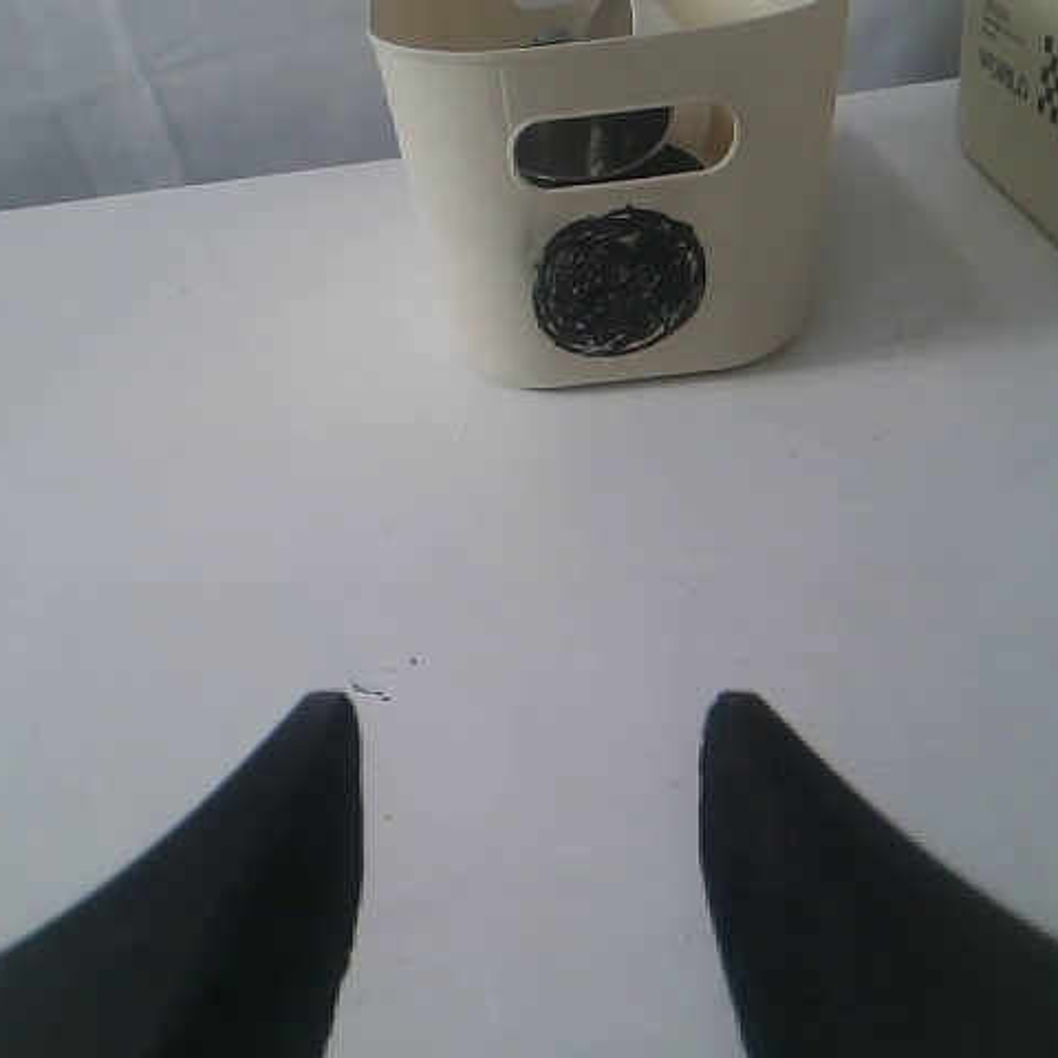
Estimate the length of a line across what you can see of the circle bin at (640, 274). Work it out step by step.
Physical span: about 14.4 cm
Edges: (413, 193), (823, 193)
Span in pixels = 823 - 413 = 410 px
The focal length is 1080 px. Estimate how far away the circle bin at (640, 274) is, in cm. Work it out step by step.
Distance from the camera = focal length * physical span / span in pixels = 1080 * 14.4 / 410 = 37.9 cm
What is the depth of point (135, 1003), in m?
0.067
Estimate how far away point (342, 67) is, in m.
0.661
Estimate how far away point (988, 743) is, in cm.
28.1
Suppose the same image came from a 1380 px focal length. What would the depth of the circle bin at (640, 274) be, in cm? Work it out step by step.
Distance from the camera = focal length * physical span / span in pixels = 1380 * 14.4 / 410 = 48.5 cm
